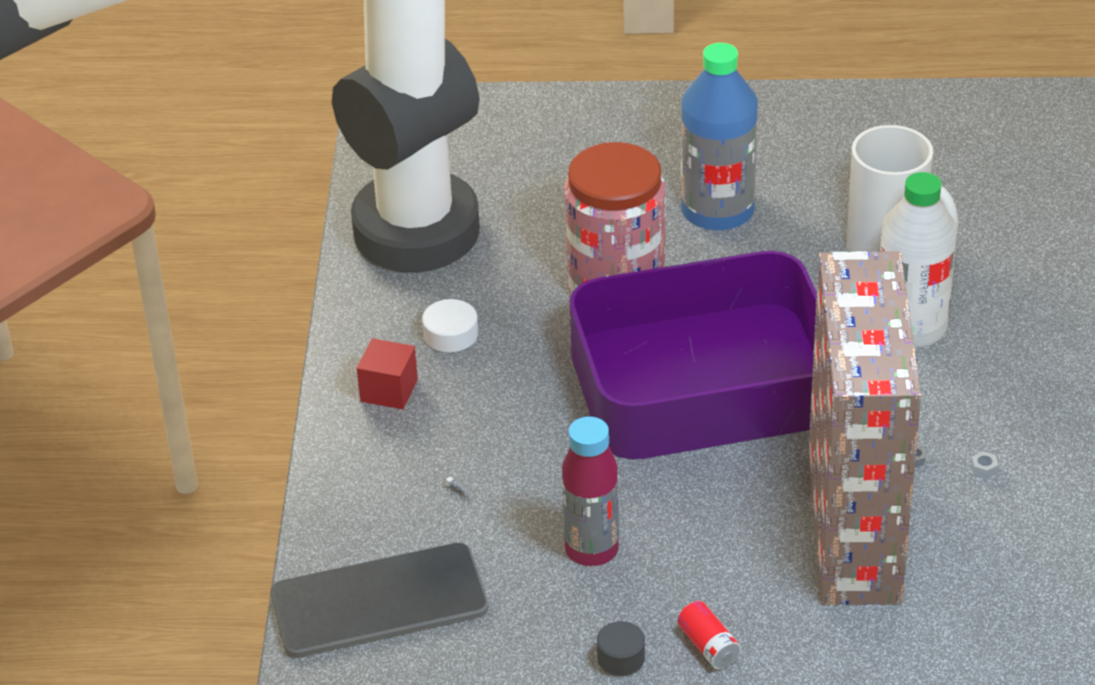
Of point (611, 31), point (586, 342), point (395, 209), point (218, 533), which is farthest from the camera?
point (611, 31)

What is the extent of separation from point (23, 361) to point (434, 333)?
1.393 metres

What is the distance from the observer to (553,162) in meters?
2.398

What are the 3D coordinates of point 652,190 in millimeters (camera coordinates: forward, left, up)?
(2158, -89, 129)

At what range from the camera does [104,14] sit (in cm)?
405.4

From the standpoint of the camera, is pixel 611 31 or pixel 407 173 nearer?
pixel 407 173

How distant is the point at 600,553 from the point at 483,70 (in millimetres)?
1997

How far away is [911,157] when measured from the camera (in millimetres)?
2247

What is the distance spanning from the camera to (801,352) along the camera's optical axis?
2.186 metres

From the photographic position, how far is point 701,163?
2270 millimetres

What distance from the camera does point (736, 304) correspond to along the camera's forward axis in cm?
222.8

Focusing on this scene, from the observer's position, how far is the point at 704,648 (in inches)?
75.71

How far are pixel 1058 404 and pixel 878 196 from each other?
23.9 cm

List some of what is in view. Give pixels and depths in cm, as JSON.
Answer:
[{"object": "battery", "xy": [709, 634], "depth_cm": 192.3}, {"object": "cylinder", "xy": [620, 648], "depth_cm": 191.7}]

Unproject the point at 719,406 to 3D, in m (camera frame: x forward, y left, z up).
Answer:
(2.078, -0.140, -0.052)

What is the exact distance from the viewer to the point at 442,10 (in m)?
2.145

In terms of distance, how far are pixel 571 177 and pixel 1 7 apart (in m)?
0.493

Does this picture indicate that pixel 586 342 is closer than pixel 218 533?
Yes
